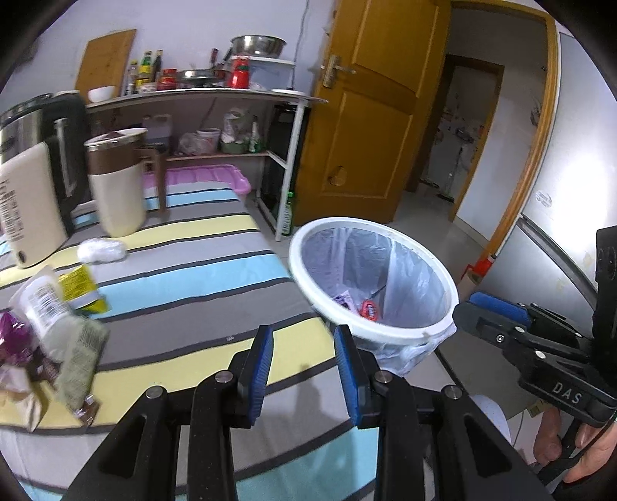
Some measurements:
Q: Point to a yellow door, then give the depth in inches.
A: column 370, row 116, 41.8 in
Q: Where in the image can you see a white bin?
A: column 386, row 328
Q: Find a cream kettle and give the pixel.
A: column 116, row 181
